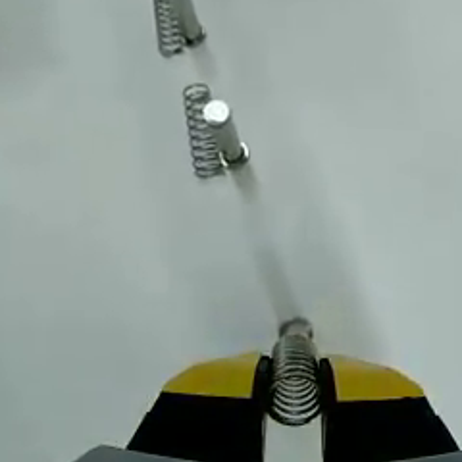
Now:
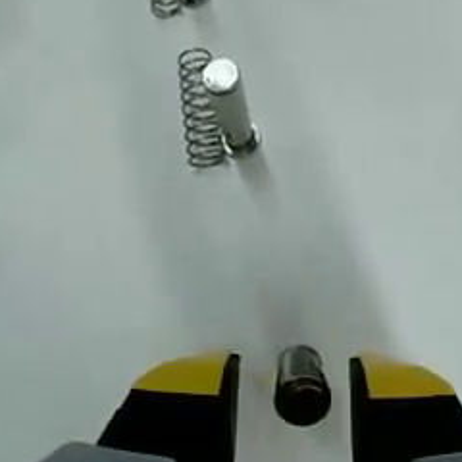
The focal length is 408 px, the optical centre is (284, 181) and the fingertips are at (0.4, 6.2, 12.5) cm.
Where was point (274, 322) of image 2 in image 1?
[269, 308]
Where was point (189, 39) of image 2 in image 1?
[191, 75]
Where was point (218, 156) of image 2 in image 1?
[217, 169]
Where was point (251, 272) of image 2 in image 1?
[247, 262]
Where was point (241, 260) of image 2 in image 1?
[239, 252]
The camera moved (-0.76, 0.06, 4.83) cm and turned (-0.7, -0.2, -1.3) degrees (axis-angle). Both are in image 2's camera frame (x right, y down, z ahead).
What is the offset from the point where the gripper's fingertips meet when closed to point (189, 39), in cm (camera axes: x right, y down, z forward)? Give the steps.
Same point in image 1: (191, 75)
Lens distortion: too large to triangulate
Estimated depth ≈ 19.0 cm
Right of the camera ≈ -4.7 cm
Down from the camera ≈ -7.1 cm
Offset = (right, down, depth) - fingertips = (-4.7, -7.1, 19.0) - (0.4, 6.2, 12.5) = (-5.1, -13.3, 6.5) cm
Between the fingers? no
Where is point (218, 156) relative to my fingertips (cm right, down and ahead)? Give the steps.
Same point in image 1: (217, 169)
Lens distortion: small
Without the rotation = (217, 169) rotated by (0.7, 0.2, 1.3) degrees = (219, 163)
Disparity in y = 163 - 156 = 7 px, too small to triangulate
Estimated depth ≈ 17.4 cm
Right of the camera = (x - centre x) · depth / focal length = (218 - 284) · 17.4 / 408 = -2.8 cm
Down from the camera = (y - centre y) · depth / focal length = (156 - 181) · 17.4 / 408 = -1.1 cm
Offset = (right, down, depth) - fingertips = (-2.8, -1.1, 17.4) - (0.4, 6.2, 12.5) = (-3.2, -7.3, 4.9) cm
Between the fingers? no
